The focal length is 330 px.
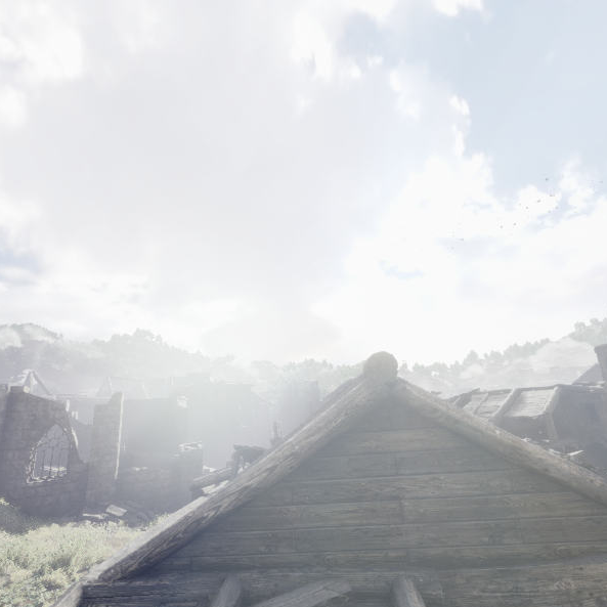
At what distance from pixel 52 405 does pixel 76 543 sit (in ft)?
28.2

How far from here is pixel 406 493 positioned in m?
4.46

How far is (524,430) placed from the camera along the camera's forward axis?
746 inches

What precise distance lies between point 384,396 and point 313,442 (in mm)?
1184

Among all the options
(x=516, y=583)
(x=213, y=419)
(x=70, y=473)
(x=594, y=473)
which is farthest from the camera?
(x=213, y=419)

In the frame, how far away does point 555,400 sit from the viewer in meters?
18.7

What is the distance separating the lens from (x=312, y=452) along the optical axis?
14.9 ft

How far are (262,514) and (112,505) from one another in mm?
16908

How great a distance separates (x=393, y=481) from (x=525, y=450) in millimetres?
1800

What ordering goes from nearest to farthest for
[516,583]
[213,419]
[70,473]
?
1. [516,583]
2. [70,473]
3. [213,419]

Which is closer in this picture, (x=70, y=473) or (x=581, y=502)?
(x=581, y=502)

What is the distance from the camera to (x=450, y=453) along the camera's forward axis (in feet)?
14.8

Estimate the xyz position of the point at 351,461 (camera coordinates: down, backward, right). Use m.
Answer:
(2.29, -4.60, 0.69)

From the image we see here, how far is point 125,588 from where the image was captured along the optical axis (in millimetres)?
4333

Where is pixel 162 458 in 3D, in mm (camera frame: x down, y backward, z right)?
(11566, -23604, -10385)

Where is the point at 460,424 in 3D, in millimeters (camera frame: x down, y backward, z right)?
(1693, -4456, 2143)

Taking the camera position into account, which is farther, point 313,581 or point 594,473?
point 594,473

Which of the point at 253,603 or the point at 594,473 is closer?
the point at 253,603

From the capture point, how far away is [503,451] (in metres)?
4.38

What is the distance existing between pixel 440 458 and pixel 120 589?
4.76 meters

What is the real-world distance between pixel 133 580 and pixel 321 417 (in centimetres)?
344

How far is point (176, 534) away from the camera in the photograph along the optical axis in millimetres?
4478

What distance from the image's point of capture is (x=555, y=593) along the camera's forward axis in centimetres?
395
